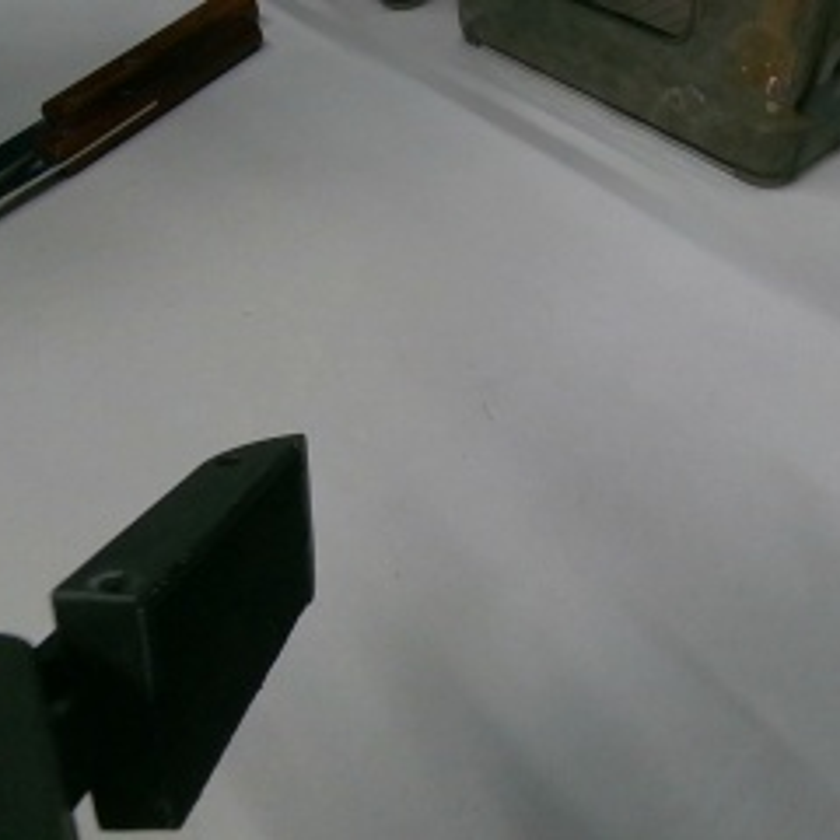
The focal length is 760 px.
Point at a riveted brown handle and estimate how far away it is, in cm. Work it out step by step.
Pixel: (117, 99)
Edge pixels: (130, 50), (167, 106)
Span in pixels = sqrt((167 - 130)^2 + (106 - 50)^2) = 67 px
True span: about 2.4 cm
Depth = focal length * true span / span in pixels = 760 * 2.4 / 67 = 27.2 cm
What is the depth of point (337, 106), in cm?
26.1
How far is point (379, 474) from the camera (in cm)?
16.1
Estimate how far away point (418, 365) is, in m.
0.180
